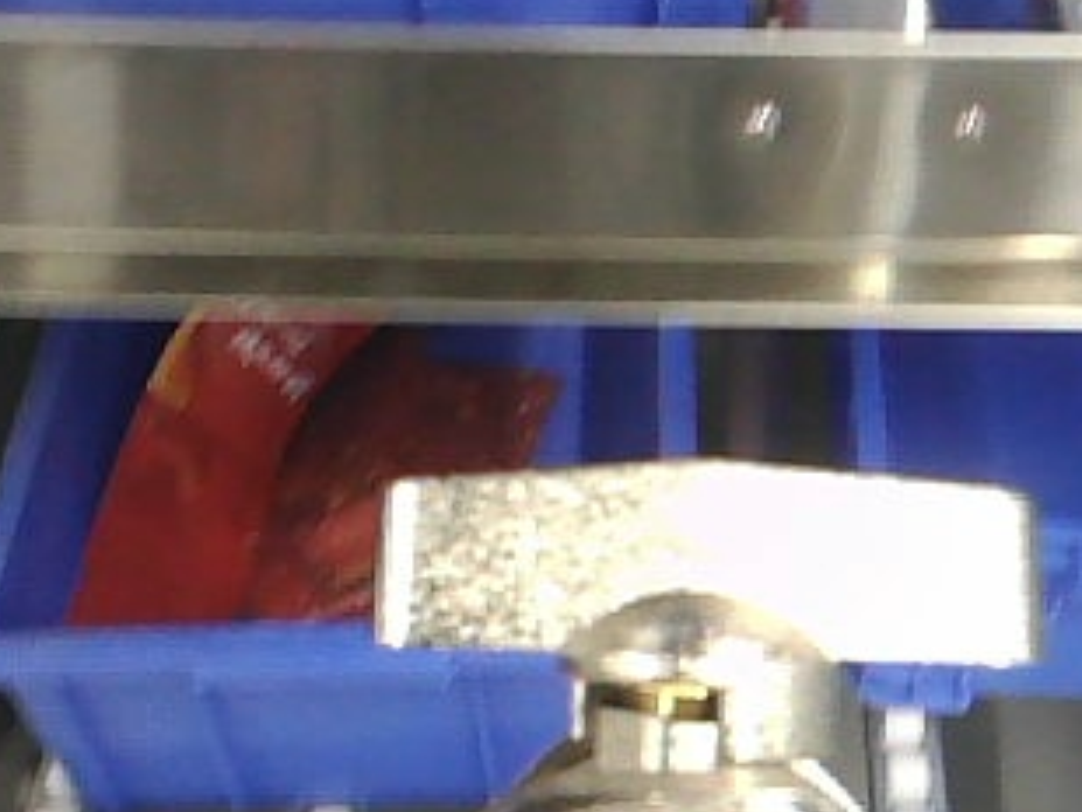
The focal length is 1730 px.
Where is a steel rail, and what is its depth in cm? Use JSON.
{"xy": [681, 155], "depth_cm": 50.0}
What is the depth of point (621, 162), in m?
0.502
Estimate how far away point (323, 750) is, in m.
0.927
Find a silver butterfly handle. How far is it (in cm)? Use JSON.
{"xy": [712, 568], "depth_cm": 15.3}
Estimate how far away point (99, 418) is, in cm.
96.0
